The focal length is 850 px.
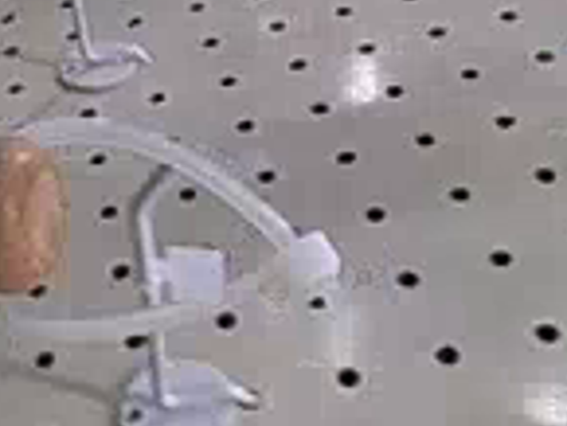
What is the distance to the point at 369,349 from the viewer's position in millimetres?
259

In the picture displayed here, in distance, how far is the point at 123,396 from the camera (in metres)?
0.243

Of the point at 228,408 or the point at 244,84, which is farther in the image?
the point at 244,84

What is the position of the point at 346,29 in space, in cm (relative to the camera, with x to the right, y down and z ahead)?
(2.4, -7.7, 36.9)

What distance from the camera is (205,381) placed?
0.246 meters

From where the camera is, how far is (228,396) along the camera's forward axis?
24.3 cm

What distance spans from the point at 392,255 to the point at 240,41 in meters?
0.131

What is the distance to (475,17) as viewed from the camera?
0.370m

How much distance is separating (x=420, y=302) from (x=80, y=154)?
0.138m

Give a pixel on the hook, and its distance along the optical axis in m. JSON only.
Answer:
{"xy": [181, 400], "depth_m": 0.241}

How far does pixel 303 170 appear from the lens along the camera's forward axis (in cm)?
31.1

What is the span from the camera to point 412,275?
27.8 centimetres

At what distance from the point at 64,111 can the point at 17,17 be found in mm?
81

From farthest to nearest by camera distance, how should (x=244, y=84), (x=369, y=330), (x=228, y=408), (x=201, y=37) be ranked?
(x=201, y=37), (x=244, y=84), (x=369, y=330), (x=228, y=408)

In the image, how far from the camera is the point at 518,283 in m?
0.275

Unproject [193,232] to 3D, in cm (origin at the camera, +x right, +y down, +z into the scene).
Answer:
(-3.2, 0.7, 29.2)

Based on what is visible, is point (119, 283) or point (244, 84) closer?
point (119, 283)

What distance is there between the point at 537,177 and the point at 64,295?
0.163 m
